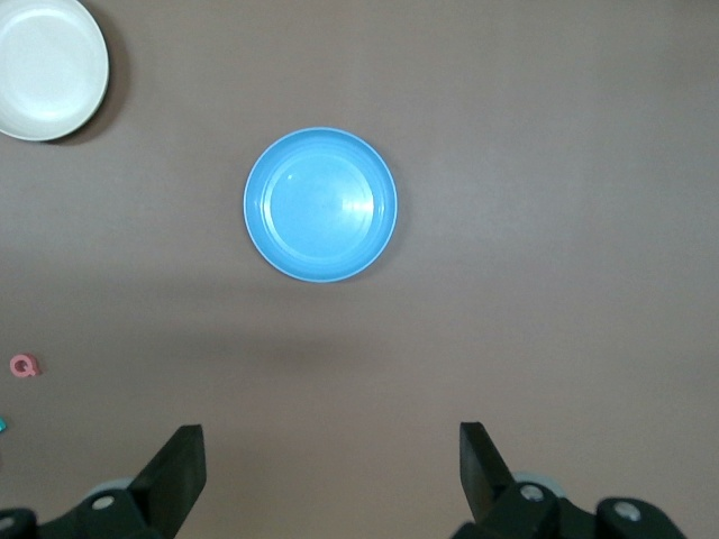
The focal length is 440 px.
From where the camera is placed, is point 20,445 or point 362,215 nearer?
point 362,215

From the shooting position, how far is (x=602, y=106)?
557mm

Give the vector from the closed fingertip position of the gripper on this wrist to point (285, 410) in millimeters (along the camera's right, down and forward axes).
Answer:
(-95, 135, 442)

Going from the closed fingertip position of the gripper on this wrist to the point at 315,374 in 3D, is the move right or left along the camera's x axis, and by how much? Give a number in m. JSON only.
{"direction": "left", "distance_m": 0.054}

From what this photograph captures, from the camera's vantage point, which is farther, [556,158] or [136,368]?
[136,368]

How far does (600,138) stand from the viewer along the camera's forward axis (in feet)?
1.837

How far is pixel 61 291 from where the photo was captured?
1.986 feet

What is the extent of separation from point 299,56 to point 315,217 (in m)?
0.212

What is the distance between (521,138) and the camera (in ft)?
1.852

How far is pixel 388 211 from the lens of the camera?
56.5 cm

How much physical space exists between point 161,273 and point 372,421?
0.357 metres

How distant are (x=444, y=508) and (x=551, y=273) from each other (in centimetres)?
35.9

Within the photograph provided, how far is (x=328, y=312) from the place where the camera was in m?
0.592

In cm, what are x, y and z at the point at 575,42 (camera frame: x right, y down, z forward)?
(27.4, -29.4, 55.2)

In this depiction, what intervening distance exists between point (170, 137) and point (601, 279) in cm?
60.8

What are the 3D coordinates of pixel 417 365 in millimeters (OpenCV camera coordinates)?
(75, 129, 593)

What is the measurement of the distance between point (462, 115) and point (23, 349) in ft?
2.273

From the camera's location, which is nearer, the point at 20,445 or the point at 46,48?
the point at 46,48

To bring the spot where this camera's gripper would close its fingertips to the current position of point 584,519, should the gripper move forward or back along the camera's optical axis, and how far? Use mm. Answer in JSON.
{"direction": "back", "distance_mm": 63}

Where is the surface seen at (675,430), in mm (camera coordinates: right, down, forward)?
(427, 217, 586)

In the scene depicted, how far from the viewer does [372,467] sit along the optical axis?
0.607m

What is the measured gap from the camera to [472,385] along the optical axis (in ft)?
1.943

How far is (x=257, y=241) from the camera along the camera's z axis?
56.5 centimetres

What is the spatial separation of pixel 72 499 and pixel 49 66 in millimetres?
611

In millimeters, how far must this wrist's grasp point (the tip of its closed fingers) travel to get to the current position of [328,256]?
424
